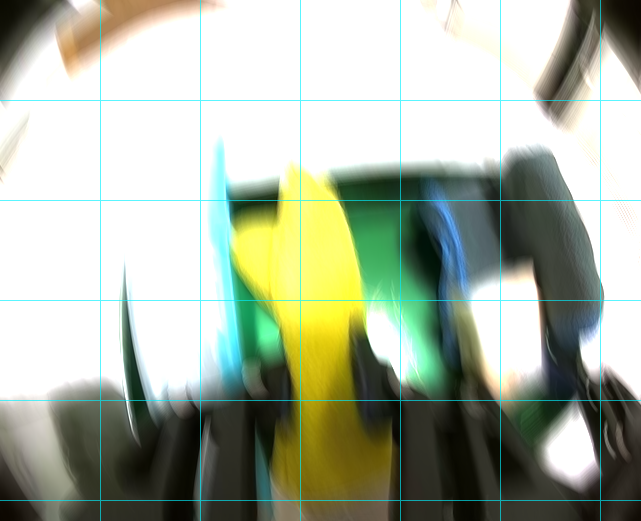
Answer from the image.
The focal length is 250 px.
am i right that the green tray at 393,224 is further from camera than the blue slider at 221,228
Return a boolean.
True
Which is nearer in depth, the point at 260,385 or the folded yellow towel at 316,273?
Going with the point at 260,385.
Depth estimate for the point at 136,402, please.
0.087 m, roughly.
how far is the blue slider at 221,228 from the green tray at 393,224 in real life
approx 0.102 m
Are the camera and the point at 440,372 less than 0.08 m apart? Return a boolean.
False
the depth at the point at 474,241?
0.114 m or so.
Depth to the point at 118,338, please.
I'd say 0.106 m.
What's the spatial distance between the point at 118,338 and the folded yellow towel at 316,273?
Somewhere around 0.127 m.
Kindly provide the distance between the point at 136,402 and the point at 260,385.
It comes to 0.085 m.
